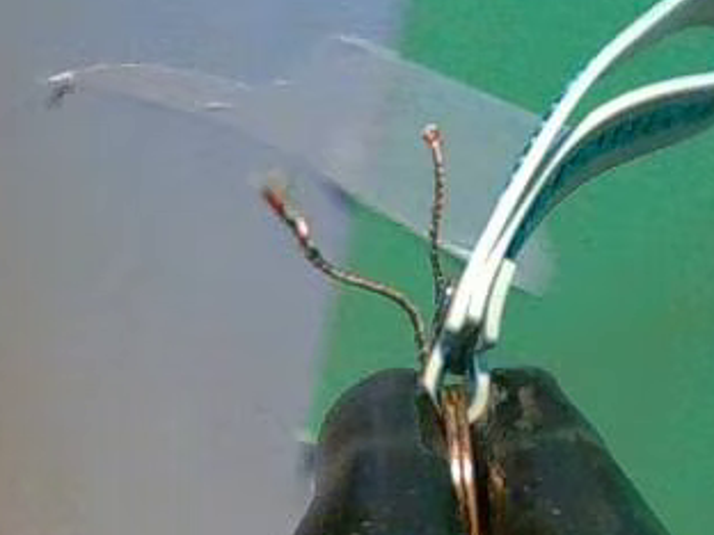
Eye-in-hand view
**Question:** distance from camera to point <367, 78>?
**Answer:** It's about 28.7 cm away.

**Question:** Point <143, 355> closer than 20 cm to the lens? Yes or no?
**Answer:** No.

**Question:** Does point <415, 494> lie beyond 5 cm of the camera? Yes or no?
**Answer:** Yes.

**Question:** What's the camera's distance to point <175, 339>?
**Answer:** Depth: 38.7 cm.

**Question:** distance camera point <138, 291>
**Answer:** Its depth is about 40.0 cm.

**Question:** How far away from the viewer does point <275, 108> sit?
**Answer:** It's about 31.8 cm away.

